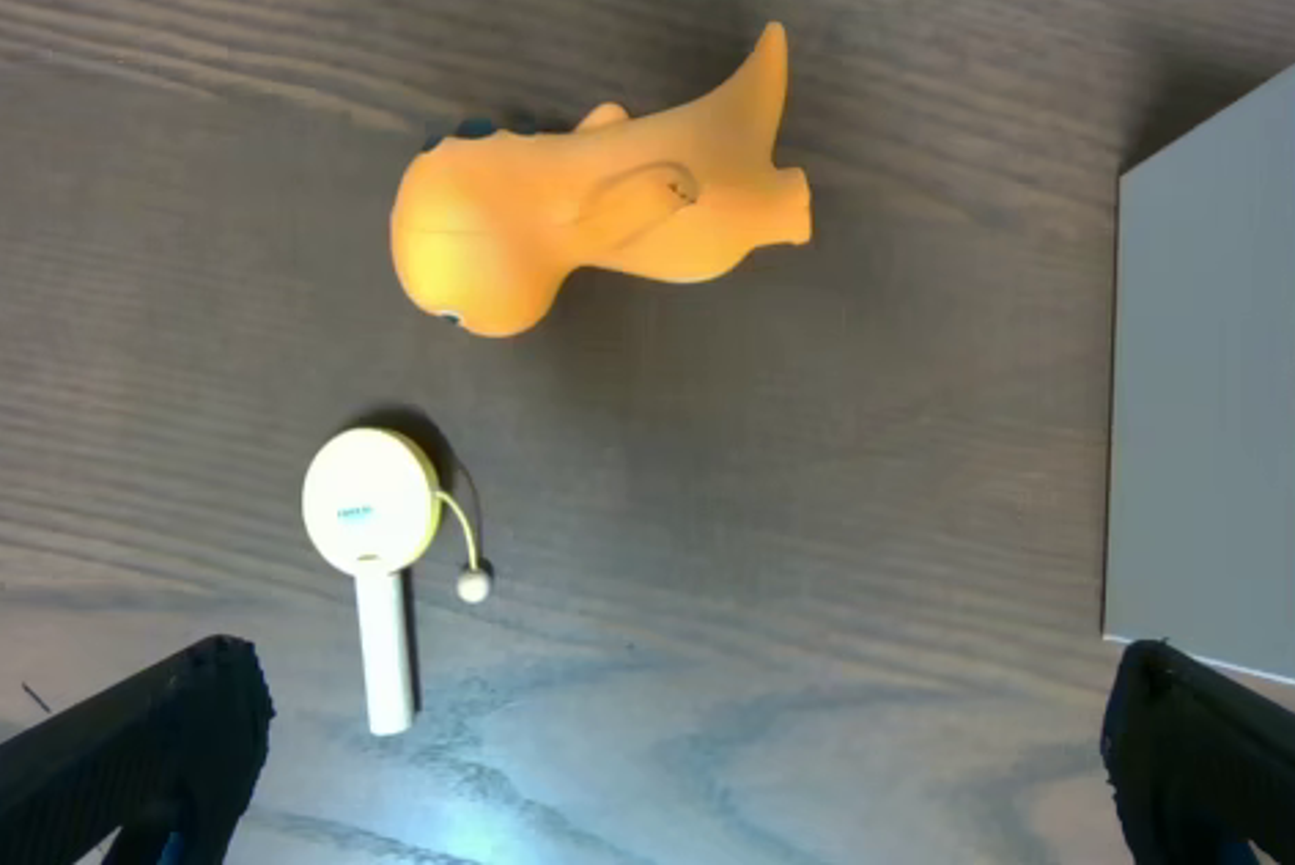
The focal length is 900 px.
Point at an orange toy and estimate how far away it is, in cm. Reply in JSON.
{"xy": [591, 185], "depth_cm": 27.9}
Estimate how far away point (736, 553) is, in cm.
32.9
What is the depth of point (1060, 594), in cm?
33.7
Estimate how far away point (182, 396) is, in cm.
32.0
